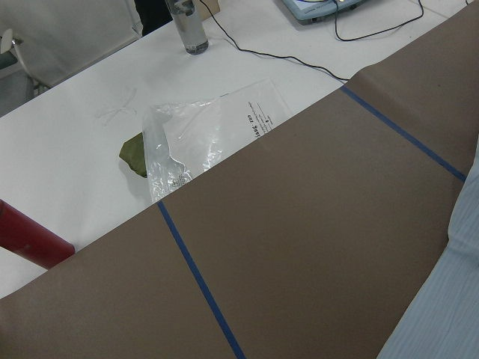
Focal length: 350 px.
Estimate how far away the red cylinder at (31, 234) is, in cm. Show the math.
Real size ≈ 6.2 cm
Edges: (19, 254), (38, 224)
Size in the image = √((38 - 19)² + (254 - 224)²) = 36 px
Depth = focal length × real size / size in the image = 350 × 6.2 / 36 = 60.3 cm
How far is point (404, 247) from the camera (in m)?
0.47
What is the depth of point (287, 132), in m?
0.63
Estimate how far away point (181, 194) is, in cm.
60.6
